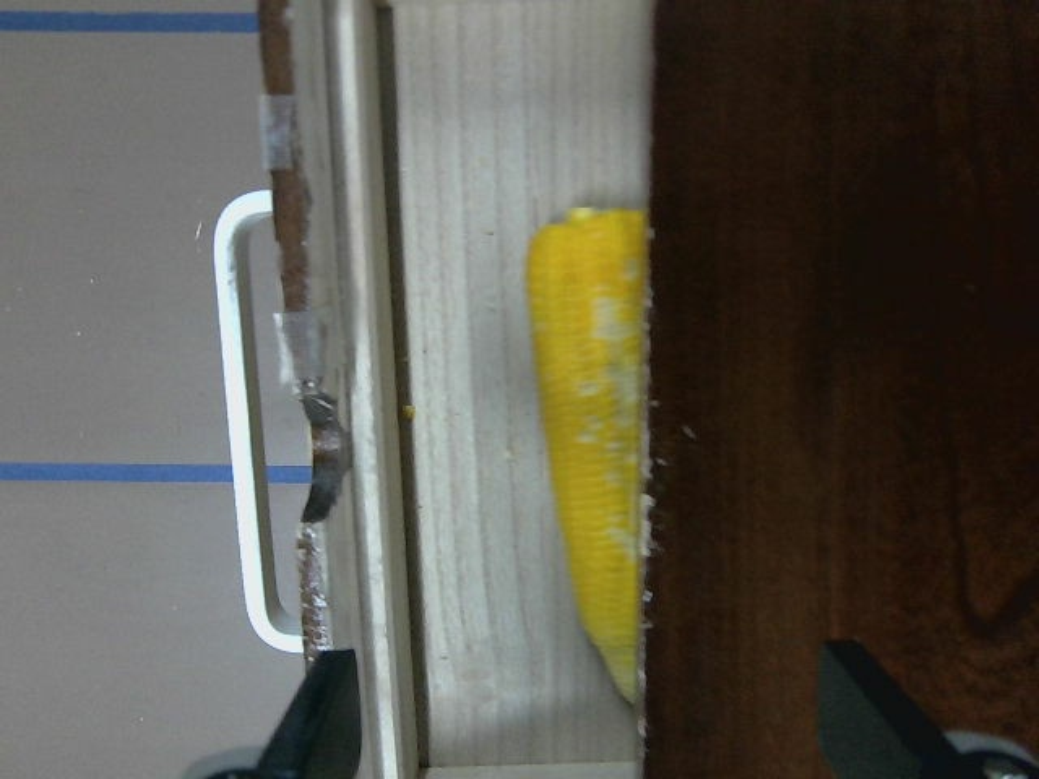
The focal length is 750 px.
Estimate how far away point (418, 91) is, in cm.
27.7
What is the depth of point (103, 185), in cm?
40.1
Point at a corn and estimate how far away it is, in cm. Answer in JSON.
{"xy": [586, 263], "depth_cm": 26.3}
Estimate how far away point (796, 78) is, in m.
0.19
